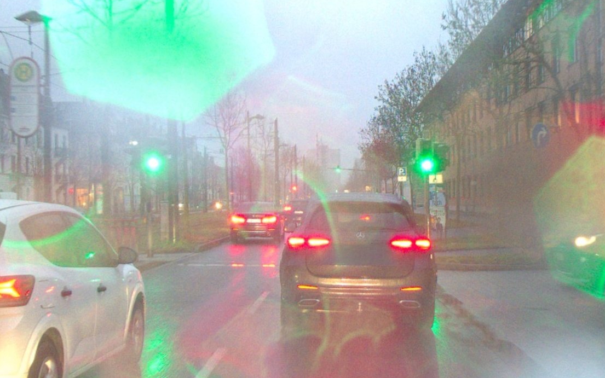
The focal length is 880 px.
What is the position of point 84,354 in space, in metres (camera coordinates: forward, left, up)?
(6.49, 1.57, -1.14)

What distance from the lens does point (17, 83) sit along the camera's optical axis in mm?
16256

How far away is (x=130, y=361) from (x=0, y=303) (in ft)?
9.75

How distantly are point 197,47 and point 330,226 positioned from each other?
19.8m

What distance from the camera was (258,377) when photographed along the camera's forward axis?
947 centimetres

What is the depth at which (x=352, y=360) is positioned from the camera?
9.47 m

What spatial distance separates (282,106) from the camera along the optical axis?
31.6 feet

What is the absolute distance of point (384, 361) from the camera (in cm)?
945

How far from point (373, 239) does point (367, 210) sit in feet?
1.04

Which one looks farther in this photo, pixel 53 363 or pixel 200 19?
pixel 200 19

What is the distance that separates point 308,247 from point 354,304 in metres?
0.78

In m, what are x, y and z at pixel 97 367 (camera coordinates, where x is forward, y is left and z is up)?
(6.90, 1.57, -1.31)

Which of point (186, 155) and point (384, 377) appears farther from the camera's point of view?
point (186, 155)

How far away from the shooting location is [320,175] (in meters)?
9.67

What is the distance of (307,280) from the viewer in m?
9.63

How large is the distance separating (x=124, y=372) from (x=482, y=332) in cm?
403

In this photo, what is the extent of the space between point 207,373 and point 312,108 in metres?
3.26

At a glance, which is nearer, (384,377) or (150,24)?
(384,377)

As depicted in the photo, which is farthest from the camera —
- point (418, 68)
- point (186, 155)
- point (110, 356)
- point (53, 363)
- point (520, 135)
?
point (418, 68)

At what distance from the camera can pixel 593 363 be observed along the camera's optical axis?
7.56 m

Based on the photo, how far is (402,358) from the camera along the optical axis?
374 inches

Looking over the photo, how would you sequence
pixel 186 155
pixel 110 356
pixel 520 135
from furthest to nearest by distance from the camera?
1. pixel 186 155
2. pixel 520 135
3. pixel 110 356

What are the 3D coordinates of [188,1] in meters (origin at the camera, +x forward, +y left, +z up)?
(22.89, 2.92, 4.57)
